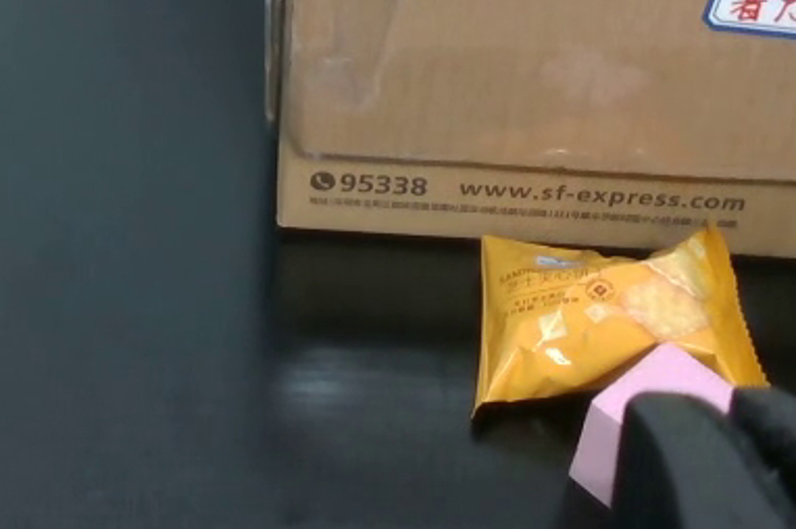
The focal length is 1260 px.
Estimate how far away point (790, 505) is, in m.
0.092
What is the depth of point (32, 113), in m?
0.523
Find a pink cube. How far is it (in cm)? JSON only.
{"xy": [672, 371], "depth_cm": 38.1}
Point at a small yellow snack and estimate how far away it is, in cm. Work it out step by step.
Position in the image: (603, 311)
Endpoints: (481, 326), (737, 297)
Apparent span = sqrt((737 - 481)^2 + (326 - 297)^2) = 258 px
Real span ≈ 8.3 cm
Distance = focal length * real span / apparent span = 1260 * 8.3 / 258 = 40.5 cm
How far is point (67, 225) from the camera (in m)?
0.473
